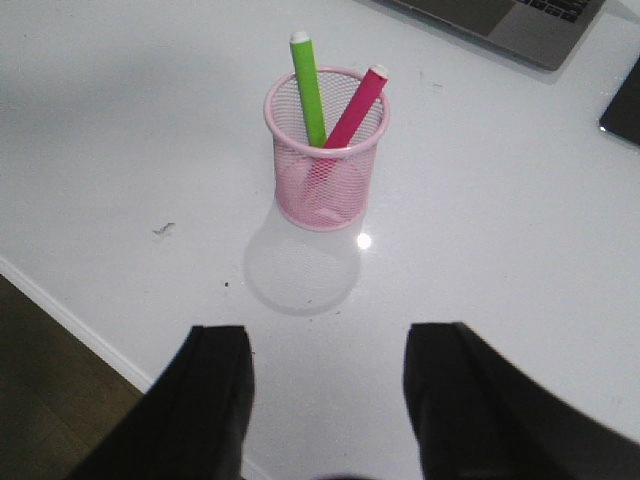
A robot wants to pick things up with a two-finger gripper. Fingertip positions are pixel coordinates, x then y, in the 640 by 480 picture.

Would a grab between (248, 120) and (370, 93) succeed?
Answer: No

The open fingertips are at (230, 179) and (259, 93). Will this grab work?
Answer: No

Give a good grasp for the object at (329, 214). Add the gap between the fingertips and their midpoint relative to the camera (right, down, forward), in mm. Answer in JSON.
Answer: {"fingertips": [[278, 72], [395, 95]], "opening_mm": 87, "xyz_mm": [14, -105, 357]}

